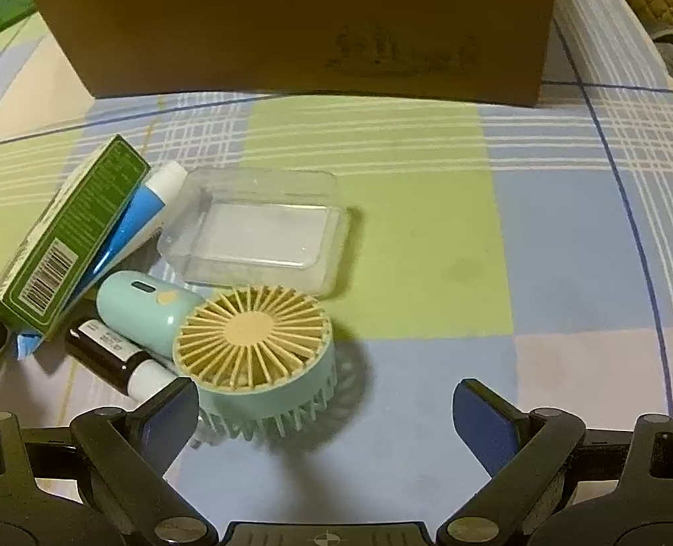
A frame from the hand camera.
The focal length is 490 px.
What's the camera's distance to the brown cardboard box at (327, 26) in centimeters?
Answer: About 26.7cm.
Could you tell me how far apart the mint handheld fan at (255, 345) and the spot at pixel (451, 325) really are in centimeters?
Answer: About 9.2cm.
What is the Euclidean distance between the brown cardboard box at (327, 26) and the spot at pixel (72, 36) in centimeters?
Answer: About 19.4cm.
